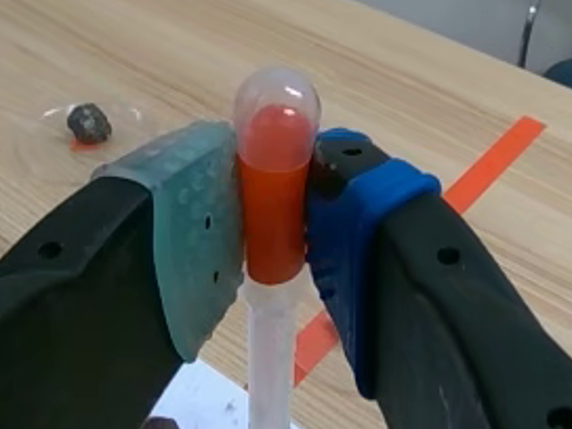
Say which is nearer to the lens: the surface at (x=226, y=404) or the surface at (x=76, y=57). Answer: the surface at (x=226, y=404)
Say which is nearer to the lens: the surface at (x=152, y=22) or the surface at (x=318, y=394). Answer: the surface at (x=318, y=394)
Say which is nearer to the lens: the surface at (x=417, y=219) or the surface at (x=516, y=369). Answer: the surface at (x=516, y=369)
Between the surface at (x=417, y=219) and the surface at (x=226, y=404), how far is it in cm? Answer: roughly 33.7 centimetres
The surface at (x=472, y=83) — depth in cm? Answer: roughly 64.5 centimetres
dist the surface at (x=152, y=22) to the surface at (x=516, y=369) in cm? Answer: roughly 65.8 centimetres
